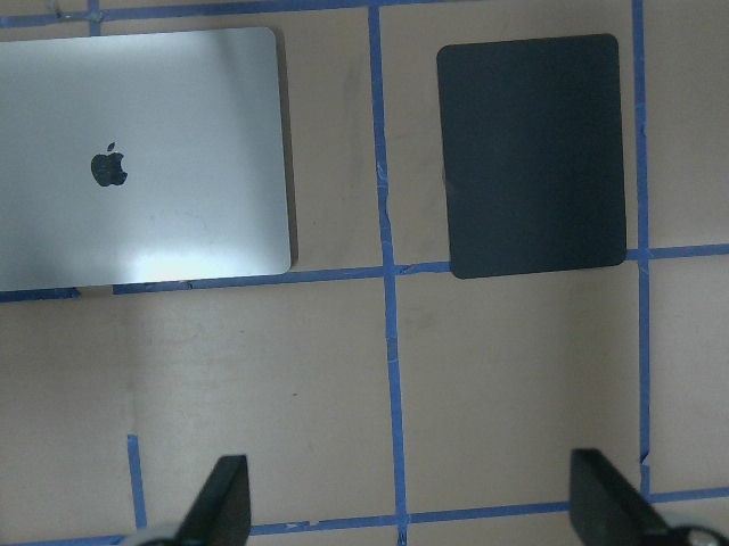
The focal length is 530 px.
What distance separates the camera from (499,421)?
1.651ft

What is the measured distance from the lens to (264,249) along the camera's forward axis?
47.5cm

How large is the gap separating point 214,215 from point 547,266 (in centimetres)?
30.8

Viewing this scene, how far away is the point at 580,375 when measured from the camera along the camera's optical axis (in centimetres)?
50.2

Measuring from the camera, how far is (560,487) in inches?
20.14

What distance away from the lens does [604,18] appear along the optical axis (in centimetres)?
47.2

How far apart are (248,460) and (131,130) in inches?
12.61

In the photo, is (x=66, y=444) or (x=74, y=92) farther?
(x=66, y=444)

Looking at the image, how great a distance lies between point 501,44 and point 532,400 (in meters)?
0.331

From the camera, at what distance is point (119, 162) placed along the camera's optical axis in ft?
1.527

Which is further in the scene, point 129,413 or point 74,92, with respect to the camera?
point 129,413

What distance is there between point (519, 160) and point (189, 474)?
0.425 m

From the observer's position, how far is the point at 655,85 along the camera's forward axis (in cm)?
47.9

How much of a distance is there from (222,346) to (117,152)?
19.6 cm

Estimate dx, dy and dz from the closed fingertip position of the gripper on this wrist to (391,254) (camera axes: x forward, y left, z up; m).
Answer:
(0.325, -0.007, 0.074)

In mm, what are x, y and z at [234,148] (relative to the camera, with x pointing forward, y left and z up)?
(468, 122, 108)

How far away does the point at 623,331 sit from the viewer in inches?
19.66

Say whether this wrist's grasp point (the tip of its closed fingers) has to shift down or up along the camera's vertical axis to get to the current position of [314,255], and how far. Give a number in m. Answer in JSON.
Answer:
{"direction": "up", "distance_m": 0.073}

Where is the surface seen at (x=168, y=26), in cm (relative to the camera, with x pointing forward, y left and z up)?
(46.0, 17.8, 21.3)

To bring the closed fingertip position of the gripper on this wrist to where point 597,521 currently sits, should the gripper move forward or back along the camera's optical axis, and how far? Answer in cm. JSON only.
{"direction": "back", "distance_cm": 3.2}

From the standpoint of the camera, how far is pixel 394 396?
0.497m

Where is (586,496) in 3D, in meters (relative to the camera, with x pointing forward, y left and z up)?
(0.135, -0.055, -0.059)

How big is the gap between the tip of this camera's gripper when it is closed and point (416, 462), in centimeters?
36.8

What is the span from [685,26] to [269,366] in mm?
493
